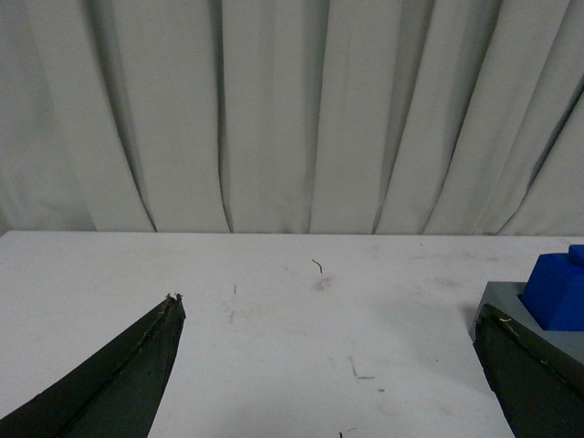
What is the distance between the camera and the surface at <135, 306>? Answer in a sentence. That's 45.6 cm.
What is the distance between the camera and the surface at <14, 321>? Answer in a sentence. That's 43.1 cm.
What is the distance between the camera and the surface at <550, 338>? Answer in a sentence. That's 30.7 cm.
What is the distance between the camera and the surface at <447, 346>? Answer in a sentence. That's 41.4 cm.
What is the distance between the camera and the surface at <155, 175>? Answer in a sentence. That's 53.0 cm.
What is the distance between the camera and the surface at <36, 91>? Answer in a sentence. That's 46.8 cm.
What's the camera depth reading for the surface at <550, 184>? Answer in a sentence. That's 55.5 cm.
